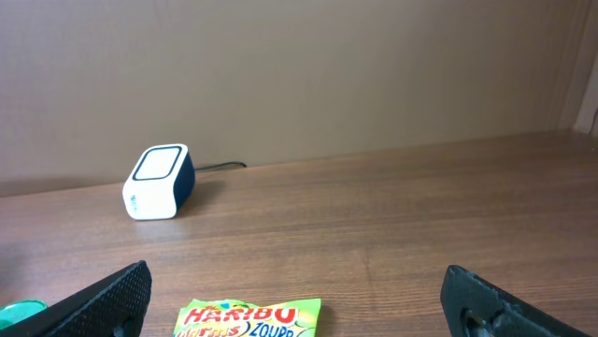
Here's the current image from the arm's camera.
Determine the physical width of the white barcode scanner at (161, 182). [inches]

I'd say 4.3 inches.

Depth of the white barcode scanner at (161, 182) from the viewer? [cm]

Depth: 48.2 centimetres.

